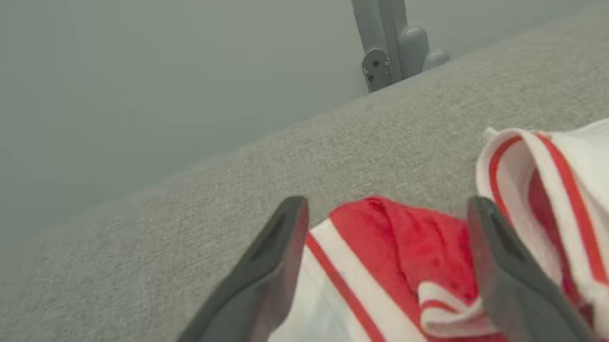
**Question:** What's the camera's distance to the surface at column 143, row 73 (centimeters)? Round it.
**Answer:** ~46 cm

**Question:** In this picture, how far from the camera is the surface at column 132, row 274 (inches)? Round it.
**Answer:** ~6 in

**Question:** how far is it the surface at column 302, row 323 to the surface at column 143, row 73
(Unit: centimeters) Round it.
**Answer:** ~41 cm

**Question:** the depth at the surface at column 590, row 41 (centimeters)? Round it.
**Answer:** ~17 cm

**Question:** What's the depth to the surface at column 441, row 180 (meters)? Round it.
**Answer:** ~0.14 m

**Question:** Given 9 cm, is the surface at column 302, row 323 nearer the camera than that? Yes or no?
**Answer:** No

